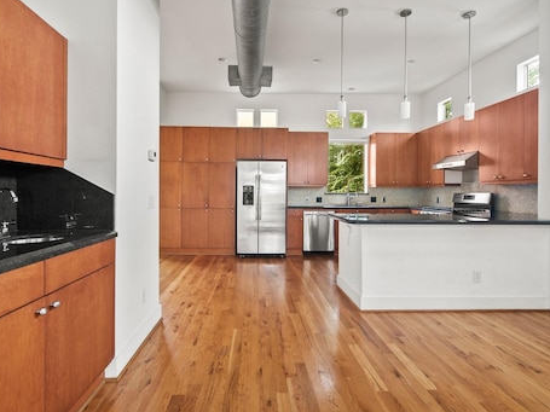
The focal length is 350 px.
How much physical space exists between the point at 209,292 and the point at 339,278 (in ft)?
5.42

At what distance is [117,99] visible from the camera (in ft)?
7.24

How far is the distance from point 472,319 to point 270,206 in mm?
3852

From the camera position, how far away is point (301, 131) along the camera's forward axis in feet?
24.0

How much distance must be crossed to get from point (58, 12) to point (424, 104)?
694 cm

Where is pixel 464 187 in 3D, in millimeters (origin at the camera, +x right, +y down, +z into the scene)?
(3144, -302, 5938)

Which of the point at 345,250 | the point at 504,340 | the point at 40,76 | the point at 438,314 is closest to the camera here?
the point at 40,76

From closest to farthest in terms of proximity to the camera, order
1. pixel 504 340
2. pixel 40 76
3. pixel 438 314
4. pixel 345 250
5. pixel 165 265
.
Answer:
pixel 40 76
pixel 504 340
pixel 438 314
pixel 345 250
pixel 165 265

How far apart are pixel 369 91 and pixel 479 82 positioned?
2.05 m

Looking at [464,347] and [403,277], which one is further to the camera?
[403,277]

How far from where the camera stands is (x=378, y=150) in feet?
23.0

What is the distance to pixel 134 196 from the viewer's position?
253 cm

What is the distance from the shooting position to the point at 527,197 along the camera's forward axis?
460 centimetres

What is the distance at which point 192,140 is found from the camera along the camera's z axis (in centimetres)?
660

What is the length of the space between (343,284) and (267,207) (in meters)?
2.62

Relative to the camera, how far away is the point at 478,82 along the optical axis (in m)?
5.75

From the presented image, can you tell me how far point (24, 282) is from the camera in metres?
1.30

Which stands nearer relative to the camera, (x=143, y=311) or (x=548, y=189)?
(x=143, y=311)

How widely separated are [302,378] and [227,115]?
601cm

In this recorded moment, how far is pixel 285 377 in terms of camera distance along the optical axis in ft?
7.28

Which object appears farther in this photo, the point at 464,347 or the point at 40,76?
the point at 464,347

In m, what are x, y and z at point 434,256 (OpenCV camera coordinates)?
(1.62, 0.52, 3.63)

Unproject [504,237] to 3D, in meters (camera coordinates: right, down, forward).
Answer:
(2.33, 0.32, 3.65)
